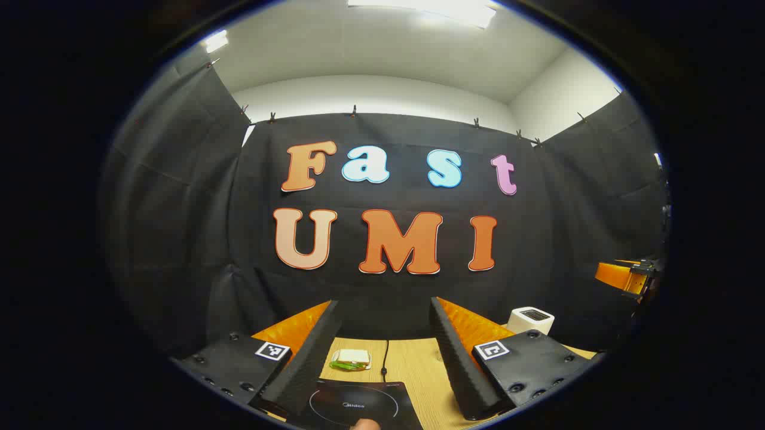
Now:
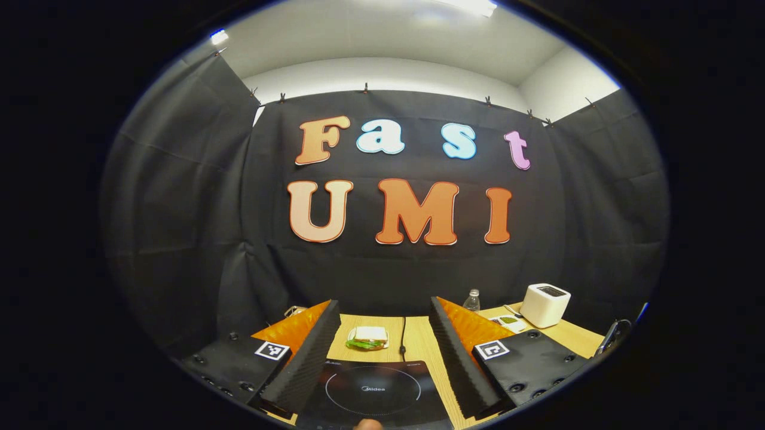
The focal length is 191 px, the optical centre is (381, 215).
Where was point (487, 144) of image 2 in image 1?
[473, 171]
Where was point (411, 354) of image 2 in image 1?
[392, 375]
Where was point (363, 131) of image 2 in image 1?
[349, 158]
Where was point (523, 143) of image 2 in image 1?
[511, 167]
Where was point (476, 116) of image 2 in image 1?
[463, 140]
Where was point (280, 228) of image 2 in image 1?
[266, 252]
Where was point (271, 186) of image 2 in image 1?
[258, 209]
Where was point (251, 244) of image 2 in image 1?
[238, 266]
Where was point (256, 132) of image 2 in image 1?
[245, 153]
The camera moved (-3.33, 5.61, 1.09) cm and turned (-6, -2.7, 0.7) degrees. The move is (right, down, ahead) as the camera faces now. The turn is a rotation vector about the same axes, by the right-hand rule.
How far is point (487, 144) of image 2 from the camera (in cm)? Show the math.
Match in image 1: (473, 171)
Lens distortion: too large to triangulate
Depth ~ 76.4 cm
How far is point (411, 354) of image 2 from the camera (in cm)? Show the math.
Match in image 1: (392, 375)
Lens distortion: too large to triangulate
Depth ~ 44.3 cm
